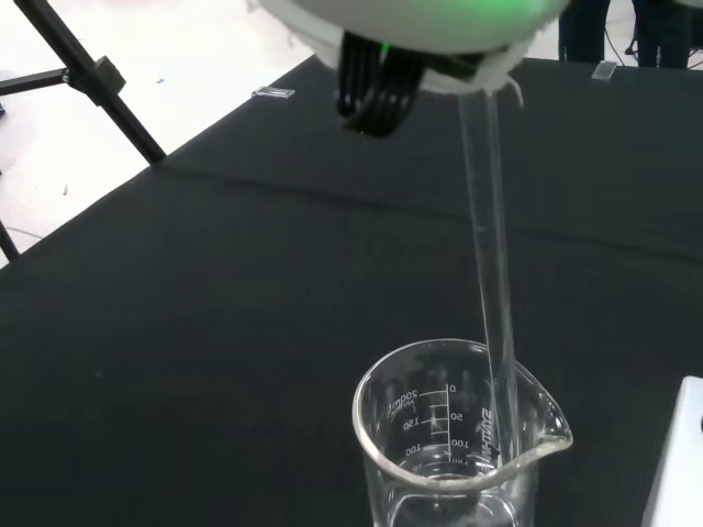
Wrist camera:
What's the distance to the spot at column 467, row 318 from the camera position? 41.5 cm from the camera.
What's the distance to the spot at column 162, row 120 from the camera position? 253.7 cm from the camera.
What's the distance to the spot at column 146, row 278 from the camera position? 48.3 cm from the camera.
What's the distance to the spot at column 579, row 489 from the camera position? 31.4 cm from the camera.
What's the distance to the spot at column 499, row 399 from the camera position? 26.2 cm from the camera.
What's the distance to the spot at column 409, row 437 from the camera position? 28.4 cm from the camera.
